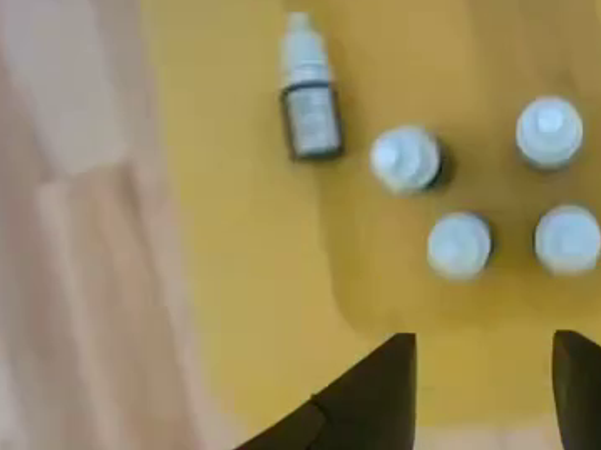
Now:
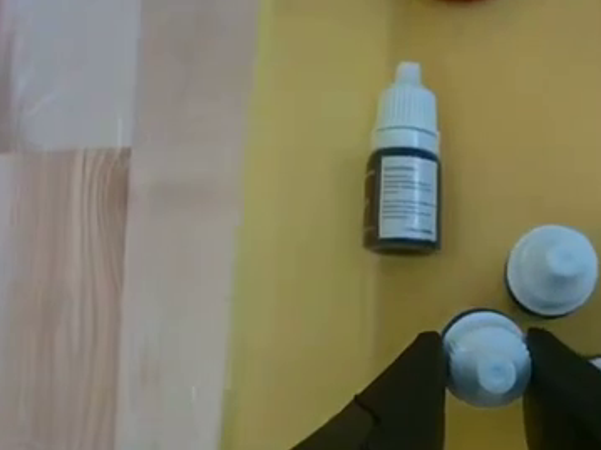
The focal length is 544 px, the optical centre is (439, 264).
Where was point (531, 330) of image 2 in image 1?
on the gripper
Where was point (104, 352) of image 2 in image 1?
[158, 311]
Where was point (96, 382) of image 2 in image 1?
[158, 331]
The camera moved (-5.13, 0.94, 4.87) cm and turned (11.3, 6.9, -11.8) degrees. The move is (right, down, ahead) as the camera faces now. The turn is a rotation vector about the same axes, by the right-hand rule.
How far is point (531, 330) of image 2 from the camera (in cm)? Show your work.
In image 1: it moves with the camera, so can't triangulate
Depth ≈ 10.8 cm
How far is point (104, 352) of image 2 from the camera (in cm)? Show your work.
In image 1: (158, 311)
Lens distortion: small
With the camera's turn undone = (158, 311) rotated by (-11.3, -6.9, 11.8) degrees = (44, 357)
Shift in x = 44 − 104 = -60 px
Pixels from centre = 44 − 439 = -395 px
Depth = (focal length × move right − pixels from centre × move ahead) ÷ shift = (544 × (-5.13) − (-395) × 4.87) ÷ (-60) = (-2790.72 − (-1923.65)) ÷ (-60) = -867.07 ÷ (-60) = 14.5 cm
